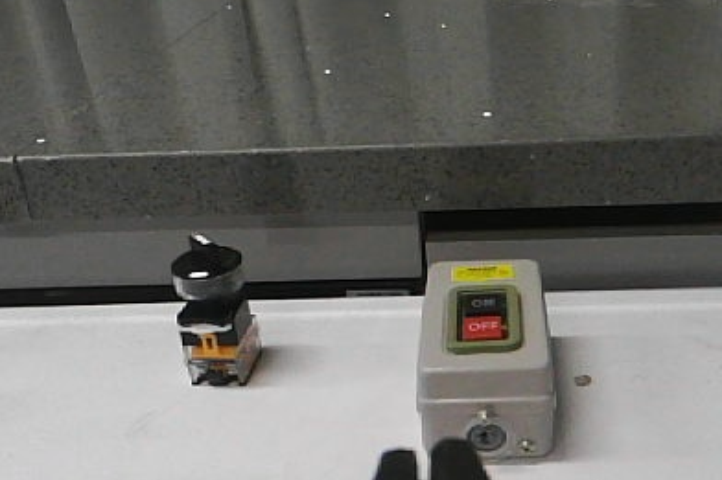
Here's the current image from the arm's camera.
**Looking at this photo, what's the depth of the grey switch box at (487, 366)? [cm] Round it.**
37

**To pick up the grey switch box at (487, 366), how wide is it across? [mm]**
55

